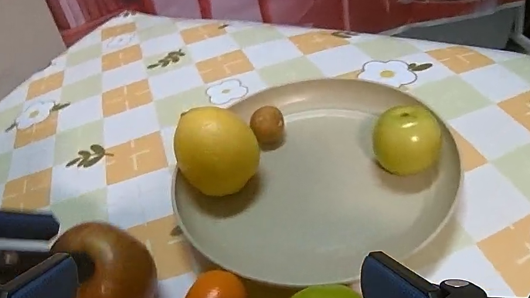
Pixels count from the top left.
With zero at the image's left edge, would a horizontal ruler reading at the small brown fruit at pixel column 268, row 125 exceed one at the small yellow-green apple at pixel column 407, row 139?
No
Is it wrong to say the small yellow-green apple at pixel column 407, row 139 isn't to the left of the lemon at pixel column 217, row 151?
No
